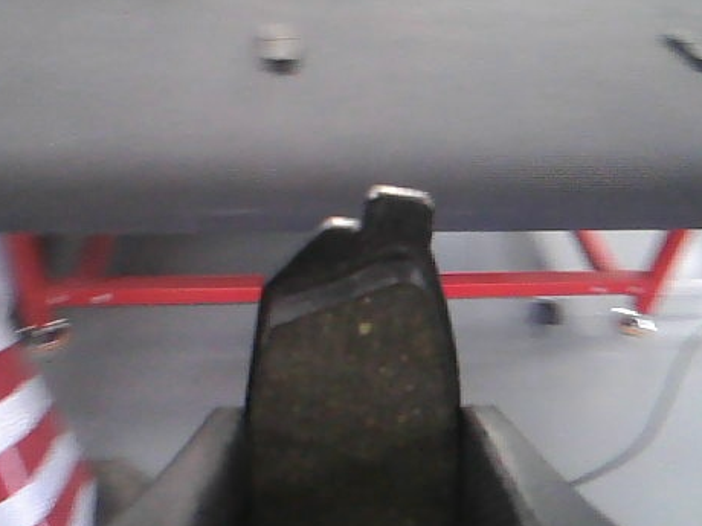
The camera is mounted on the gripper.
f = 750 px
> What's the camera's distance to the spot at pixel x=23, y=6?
0.900 m.
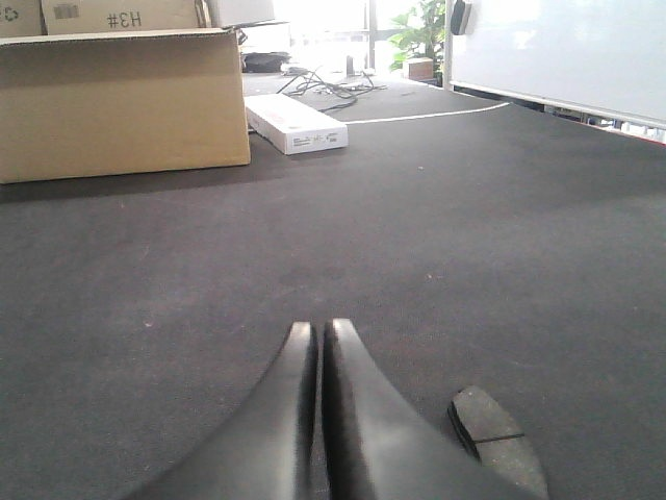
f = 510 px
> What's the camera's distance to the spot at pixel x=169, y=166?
0.968 m.
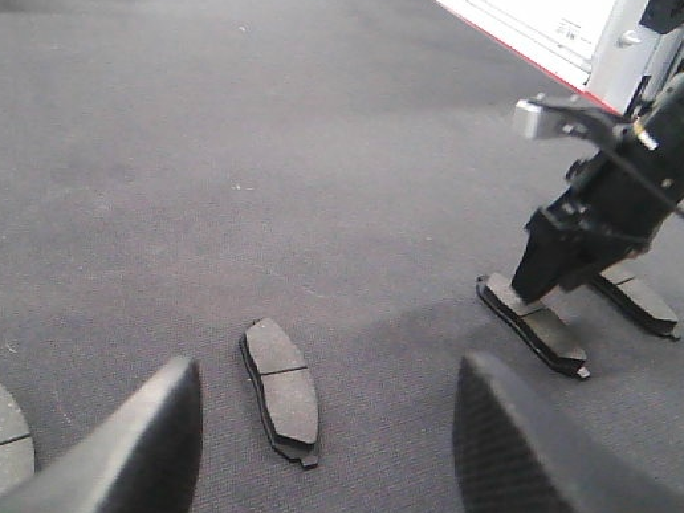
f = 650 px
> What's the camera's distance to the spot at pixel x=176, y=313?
0.452 m.
